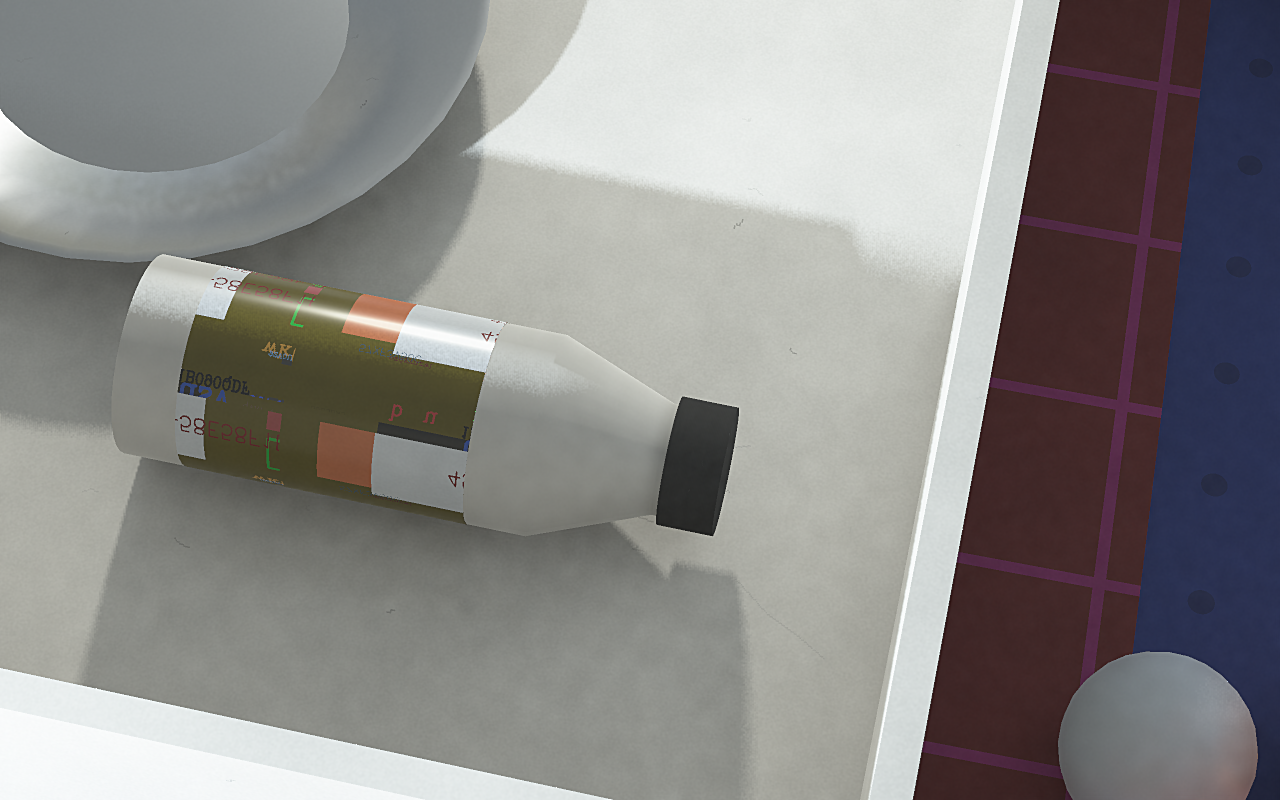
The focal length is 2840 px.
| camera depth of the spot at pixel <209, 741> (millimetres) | 508 |
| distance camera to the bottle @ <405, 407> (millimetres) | 631 |
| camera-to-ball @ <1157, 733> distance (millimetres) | 599 |
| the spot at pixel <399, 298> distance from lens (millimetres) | 698 |
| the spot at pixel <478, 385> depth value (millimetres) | 631 |
